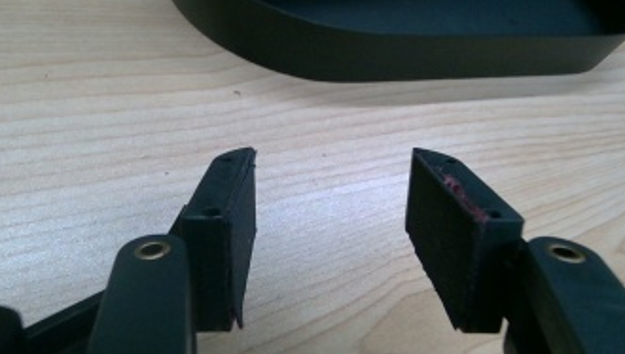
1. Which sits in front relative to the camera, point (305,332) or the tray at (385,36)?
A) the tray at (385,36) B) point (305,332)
B)
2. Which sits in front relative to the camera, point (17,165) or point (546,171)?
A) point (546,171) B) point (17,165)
B)
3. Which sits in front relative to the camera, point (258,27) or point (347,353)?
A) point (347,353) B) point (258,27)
A)
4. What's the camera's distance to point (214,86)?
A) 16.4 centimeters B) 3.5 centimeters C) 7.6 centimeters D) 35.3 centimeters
A)
